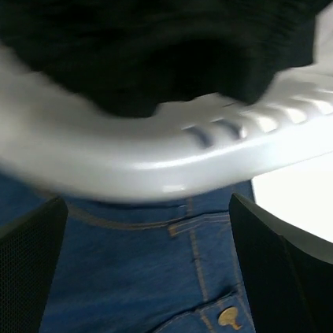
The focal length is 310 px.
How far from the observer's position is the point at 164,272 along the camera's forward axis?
0.910 feet

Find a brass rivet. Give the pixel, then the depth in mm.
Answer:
(228, 317), 302 mm

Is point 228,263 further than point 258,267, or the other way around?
point 228,263

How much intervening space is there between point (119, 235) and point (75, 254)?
0.039 meters

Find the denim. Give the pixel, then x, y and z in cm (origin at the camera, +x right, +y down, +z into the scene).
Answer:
(132, 286), at (-3.0, 10.6, 27.3)

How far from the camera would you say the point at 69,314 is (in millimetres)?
262

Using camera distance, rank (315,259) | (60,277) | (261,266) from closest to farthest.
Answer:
(315,259)
(261,266)
(60,277)

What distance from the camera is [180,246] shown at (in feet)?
0.909

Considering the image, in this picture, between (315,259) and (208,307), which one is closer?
(315,259)

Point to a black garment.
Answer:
[140, 41]

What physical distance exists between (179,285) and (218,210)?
7.9 cm

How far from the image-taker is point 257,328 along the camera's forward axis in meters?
0.109

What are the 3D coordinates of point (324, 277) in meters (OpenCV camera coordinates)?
(0.032, 0.023, 0.064)

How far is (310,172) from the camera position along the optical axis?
0.297m

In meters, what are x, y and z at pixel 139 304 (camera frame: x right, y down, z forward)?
(-0.024, 0.124, 0.279)

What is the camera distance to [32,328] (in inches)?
4.22

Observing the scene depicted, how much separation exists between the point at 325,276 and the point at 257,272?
46 millimetres

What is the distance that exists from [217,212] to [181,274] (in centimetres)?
6.5

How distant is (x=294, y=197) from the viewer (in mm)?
300

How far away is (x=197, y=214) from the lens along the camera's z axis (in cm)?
27.5
